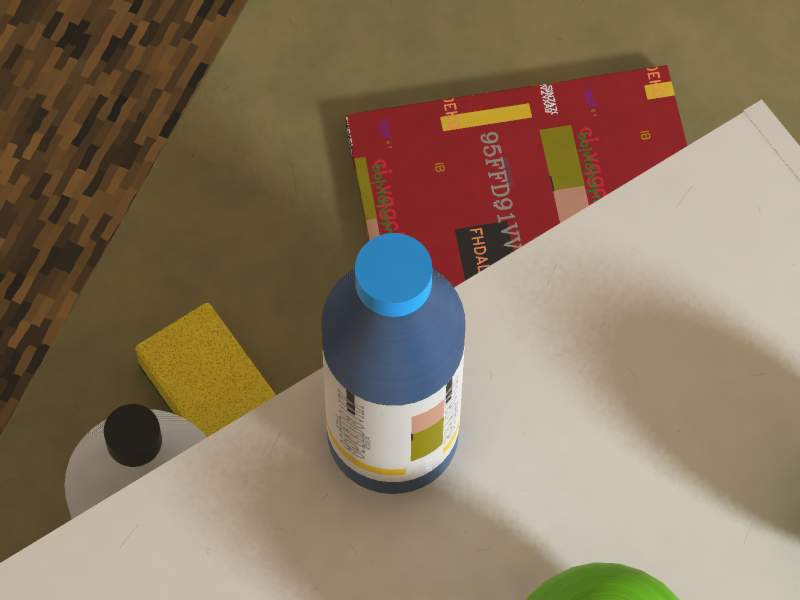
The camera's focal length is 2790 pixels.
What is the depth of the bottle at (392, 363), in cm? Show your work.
Physical size ≈ 5.7 cm
Edges: (323, 363), (462, 363)
Apparent size = 462 − 323 = 139 px
Distance = focal length × physical size ÷ apparent size = 2790 × 5.7 ÷ 139 = 114.4 cm
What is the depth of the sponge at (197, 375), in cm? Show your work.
Physical size ≈ 6.1 cm
Edges: (163, 400), (240, 346)
Apparent size = √((240 − 163)² + (400 − 346)²) = 94 px
Distance = focal length × physical size ÷ apparent size = 2790 × 6.1 ÷ 94 = 181.1 cm
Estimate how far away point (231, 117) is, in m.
1.916
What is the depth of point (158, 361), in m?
1.807
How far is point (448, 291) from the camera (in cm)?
112.3
